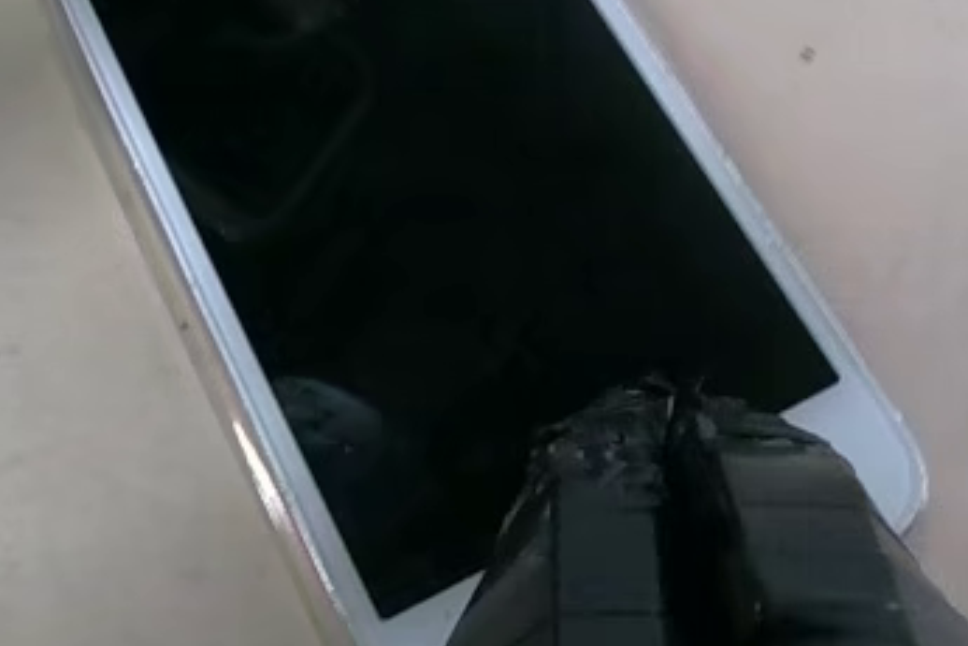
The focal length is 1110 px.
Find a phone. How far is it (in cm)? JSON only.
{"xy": [427, 192], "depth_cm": 11.6}
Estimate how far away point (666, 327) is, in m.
0.113
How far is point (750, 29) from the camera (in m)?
0.122
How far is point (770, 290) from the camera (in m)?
0.115
